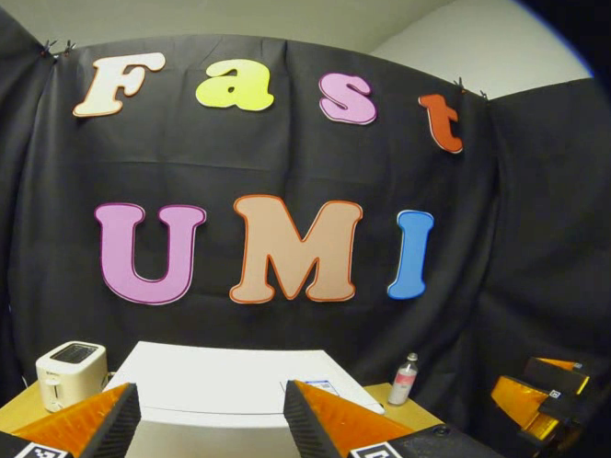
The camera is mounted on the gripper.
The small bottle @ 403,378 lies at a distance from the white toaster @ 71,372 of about 0.788 m.
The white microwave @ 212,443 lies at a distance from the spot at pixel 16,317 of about 0.734 m.
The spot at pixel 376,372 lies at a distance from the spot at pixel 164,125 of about 1.026 m.
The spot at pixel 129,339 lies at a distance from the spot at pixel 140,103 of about 0.764 m.
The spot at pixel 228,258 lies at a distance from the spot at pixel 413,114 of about 0.865 m.
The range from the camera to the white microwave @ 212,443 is 0.249 m.
